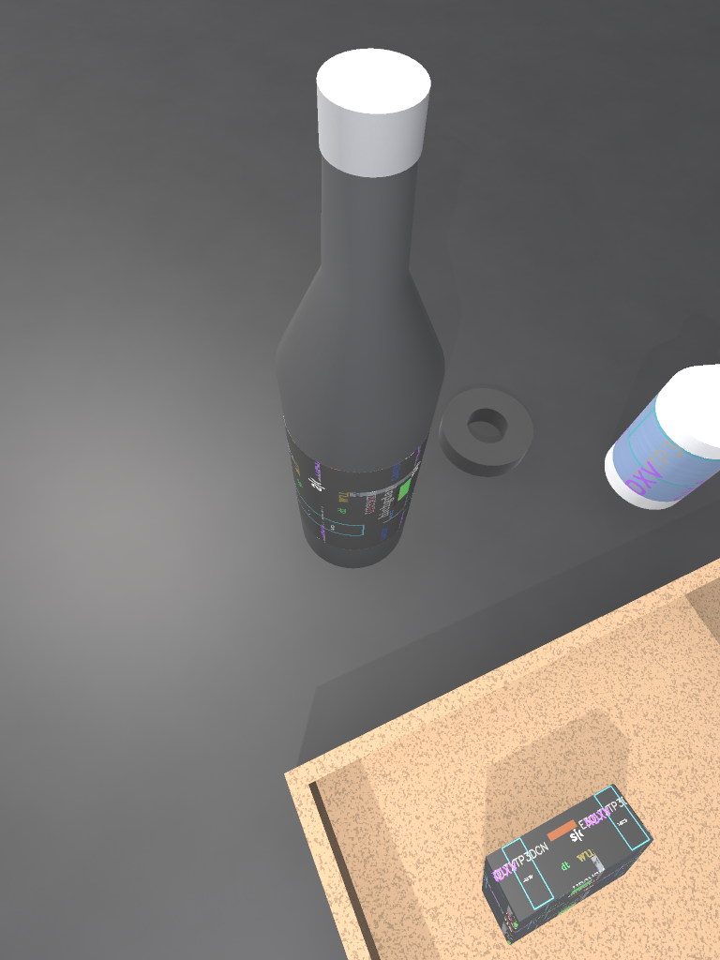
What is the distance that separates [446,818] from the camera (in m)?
0.33

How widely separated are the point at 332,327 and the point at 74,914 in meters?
0.34

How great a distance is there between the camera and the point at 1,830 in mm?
321

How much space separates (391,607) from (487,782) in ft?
0.40

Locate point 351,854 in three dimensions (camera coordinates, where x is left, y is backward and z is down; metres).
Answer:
(0.005, -0.319, 0.215)

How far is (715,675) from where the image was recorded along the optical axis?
369mm

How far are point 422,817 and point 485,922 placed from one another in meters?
0.06

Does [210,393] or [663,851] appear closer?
[663,851]

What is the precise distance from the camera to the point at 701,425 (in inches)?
13.41

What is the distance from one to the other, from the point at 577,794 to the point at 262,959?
200 millimetres

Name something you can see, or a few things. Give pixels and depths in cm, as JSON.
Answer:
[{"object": "bottle", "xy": [362, 318], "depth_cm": 19.9}]

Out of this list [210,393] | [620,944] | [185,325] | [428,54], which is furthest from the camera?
[428,54]

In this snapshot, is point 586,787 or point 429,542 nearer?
point 586,787

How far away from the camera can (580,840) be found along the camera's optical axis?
26.6cm

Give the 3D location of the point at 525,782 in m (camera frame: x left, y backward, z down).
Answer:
(-0.101, -0.338, 0.184)

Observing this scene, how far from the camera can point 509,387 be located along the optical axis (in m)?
0.47

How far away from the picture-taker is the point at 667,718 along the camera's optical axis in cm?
35.6

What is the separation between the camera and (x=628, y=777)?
1.117 ft
